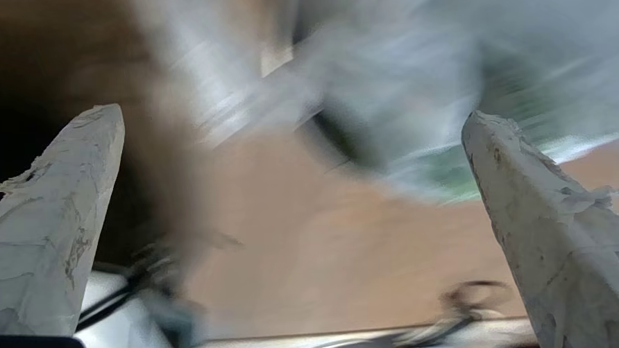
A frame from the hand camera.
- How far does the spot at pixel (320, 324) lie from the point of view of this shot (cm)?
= 108.4
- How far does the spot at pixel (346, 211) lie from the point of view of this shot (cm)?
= 80.8
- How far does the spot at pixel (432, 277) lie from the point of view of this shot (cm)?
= 104.4
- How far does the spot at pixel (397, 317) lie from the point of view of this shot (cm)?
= 114.0
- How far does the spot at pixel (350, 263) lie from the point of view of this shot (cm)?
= 93.2
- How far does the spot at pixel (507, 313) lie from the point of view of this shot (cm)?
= 124.2
